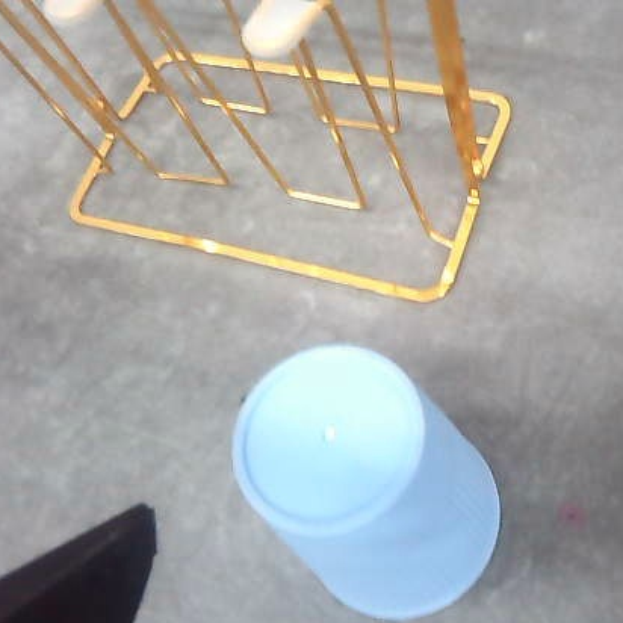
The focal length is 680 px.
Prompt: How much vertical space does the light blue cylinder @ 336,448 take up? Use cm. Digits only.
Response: 11.1

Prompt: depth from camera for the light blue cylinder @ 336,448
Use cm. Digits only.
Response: 19.1

